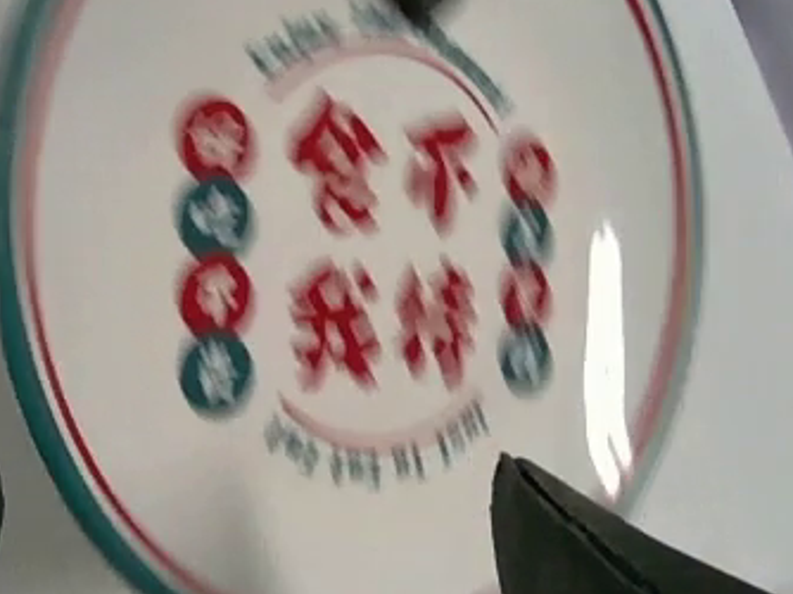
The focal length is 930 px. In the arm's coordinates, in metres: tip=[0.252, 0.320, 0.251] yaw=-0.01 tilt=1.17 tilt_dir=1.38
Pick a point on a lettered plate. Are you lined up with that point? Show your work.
Lettered plate: at (326, 255)
Going straight down, the gripper lands at: (168, 506)
Gap right in the picture ~ 0.034 m
Gap up in the picture ~ 0.058 m
Picture right, in the arm's axes = (cos(yaw), sin(yaw)) = (cos(-0.01), sin(-0.01)) = (1.000, -0.010)
Picture up, in the arm's axes = (-sin(yaw), cos(yaw)) = (0.010, 1.000)
Move = gap right * picture right + gap up * picture up = 0.034 * (1.000, -0.010) + 0.058 * (0.010, 1.000) = (0.035, 0.058) m
Target = tip + move = (0.252, 0.320) + (0.035, 0.058) = (0.287, 0.378) m
Length of the move = sqrt(0.035**2 + 0.058**2) = 0.068 m
Lined up (within 0.02 m)? 0.068 >= 0.02, so no
